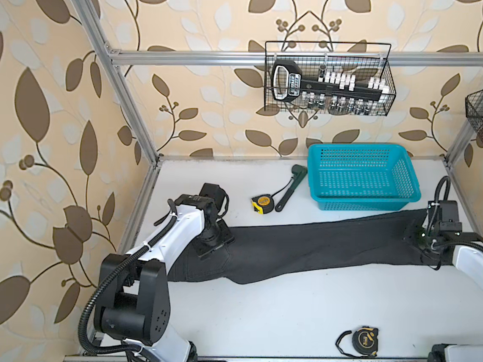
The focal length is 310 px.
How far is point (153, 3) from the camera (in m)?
0.84
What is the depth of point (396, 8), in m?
0.84
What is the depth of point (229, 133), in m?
1.18
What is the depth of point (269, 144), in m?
1.22
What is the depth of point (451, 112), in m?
1.11
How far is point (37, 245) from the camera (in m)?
0.69
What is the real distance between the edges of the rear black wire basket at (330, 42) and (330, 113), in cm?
21.4
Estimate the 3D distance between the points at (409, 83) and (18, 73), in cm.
103.7
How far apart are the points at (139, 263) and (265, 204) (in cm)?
60.2
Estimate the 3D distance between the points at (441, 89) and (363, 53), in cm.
31.8
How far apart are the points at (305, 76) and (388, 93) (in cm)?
23.0
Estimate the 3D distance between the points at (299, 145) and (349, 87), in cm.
41.5
